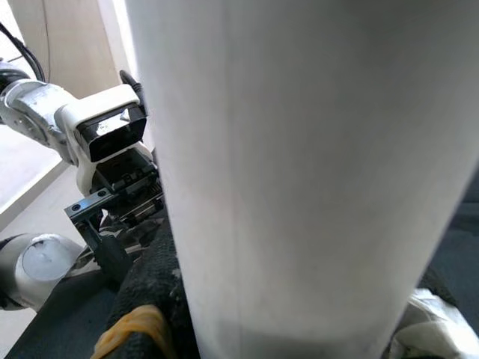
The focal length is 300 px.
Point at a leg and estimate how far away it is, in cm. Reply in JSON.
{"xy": [315, 173], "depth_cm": 4.5}
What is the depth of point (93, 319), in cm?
19.6
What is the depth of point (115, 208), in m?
0.210
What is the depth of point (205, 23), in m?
0.040
